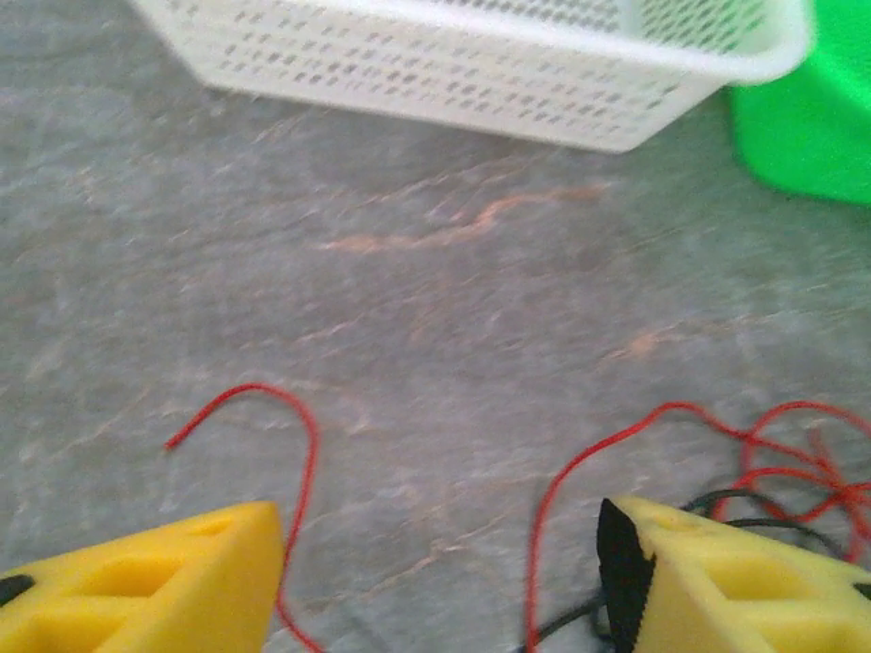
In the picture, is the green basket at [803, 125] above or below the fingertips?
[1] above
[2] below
1
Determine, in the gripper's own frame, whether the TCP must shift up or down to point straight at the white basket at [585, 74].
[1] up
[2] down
1
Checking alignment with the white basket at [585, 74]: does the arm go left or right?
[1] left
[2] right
2
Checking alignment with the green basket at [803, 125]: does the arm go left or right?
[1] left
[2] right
2
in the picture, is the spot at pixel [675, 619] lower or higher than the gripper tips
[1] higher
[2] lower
2
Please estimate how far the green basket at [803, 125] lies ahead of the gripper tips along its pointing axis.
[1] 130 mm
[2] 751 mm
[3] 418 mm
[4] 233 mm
4
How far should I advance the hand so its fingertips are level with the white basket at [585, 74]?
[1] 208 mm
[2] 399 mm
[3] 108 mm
1
